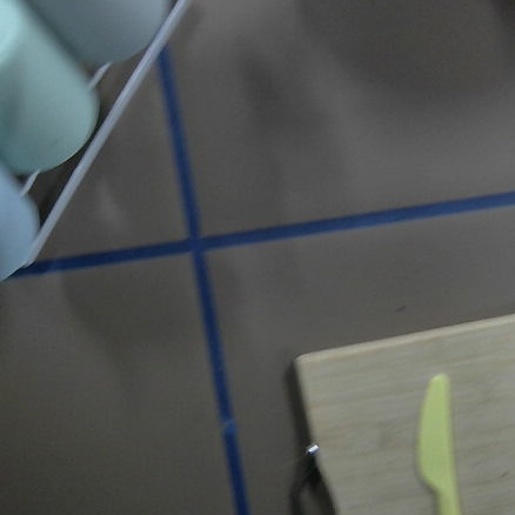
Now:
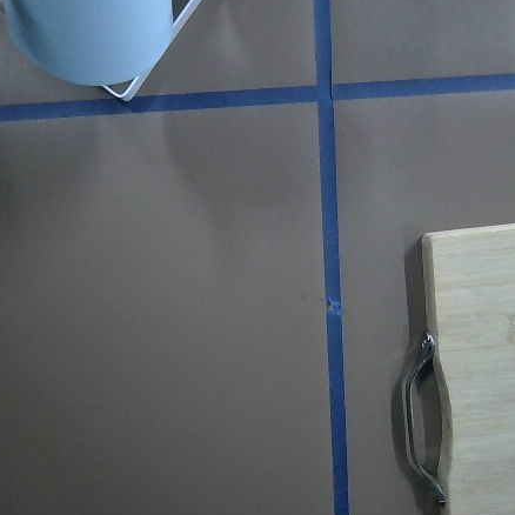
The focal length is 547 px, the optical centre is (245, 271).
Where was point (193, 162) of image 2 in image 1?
[91, 314]
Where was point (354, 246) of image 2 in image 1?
[238, 372]
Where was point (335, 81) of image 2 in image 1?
[205, 234]
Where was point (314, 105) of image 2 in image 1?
[190, 255]
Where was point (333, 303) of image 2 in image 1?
[226, 423]
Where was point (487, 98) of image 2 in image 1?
[337, 235]
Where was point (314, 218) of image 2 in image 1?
[200, 351]
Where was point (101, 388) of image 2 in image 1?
out of view
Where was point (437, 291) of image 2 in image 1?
[311, 408]
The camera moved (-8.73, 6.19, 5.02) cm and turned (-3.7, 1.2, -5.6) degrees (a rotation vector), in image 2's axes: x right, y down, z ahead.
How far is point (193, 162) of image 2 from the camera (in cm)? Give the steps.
Same point in image 1: (91, 314)
Lens distortion: small
With the camera's turn undone = (91, 314) rotated by (3.7, -1.2, 5.6) degrees = (77, 263)
Parallax in x = 77 - 193 = -116 px
Pixels from centre = 77 - 245 = -168 px
Depth = (focal length * move right - pixels from centre * move ahead) / parallax = (547 * (-8.73) - (-168) * 5.02) / (-116) = (-4775.31 - (-843.36)) / (-116) = -3931.95 / (-116) = 33.9 cm
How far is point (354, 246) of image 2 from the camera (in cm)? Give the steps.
Same point in image 1: (238, 372)
Lens distortion: small
With the camera's turn undone = (238, 372) rotated by (3.7, -1.2, 5.6) degrees = (219, 334)
Parallax in x = 219 - 354 = -135 px
Pixels from centre = 219 - 245 = -26 px
Depth = (focal length * move right - pixels from centre * move ahead) / parallax = (547 * (-8.73) - (-26) * 5.02) / (-135) = (-4775.31 - (-130.52)) / (-135) = -4644.79 / (-135) = 34.4 cm
